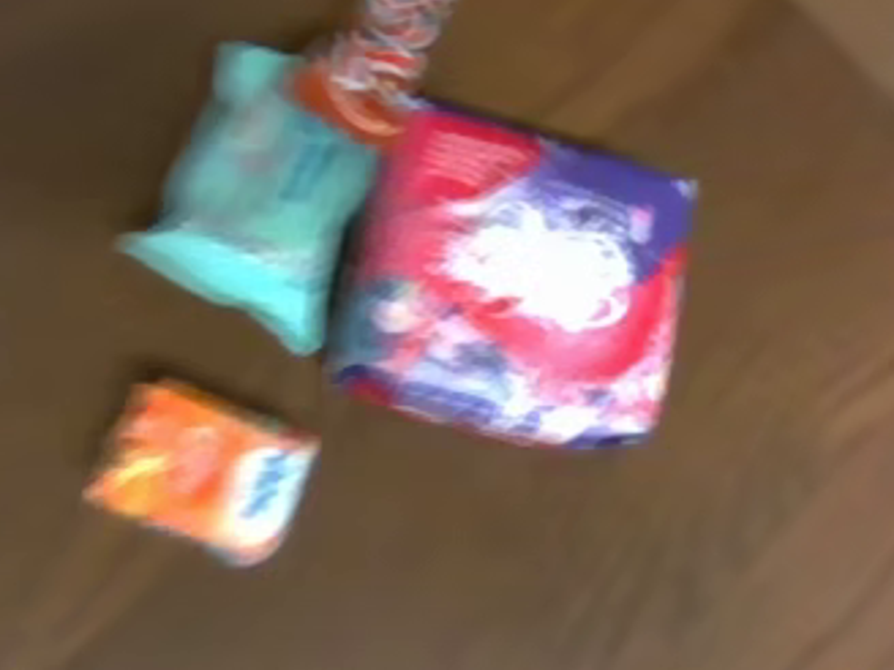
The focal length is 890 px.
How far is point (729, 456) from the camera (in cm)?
41.9
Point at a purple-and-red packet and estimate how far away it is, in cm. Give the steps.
Location: (513, 298)
Edge pixels: (364, 242), (673, 332)
Apparent size = √((673 - 364)² + (332 - 242)²) = 322 px
Actual size ≈ 13.3 cm
Depth = focal length × actual size / apparent size = 890 × 13.3 / 322 = 36.8 cm
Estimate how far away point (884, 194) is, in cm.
45.3
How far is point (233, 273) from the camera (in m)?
0.375
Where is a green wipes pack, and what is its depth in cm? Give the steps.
Location: (271, 175)
Edge pixels: (217, 300), (311, 116)
Apparent size = √((311 - 217)² + (300 - 116)²) = 207 px
Actual size ≈ 9.2 cm
Depth = focal length × actual size / apparent size = 890 × 9.2 / 207 = 39.6 cm
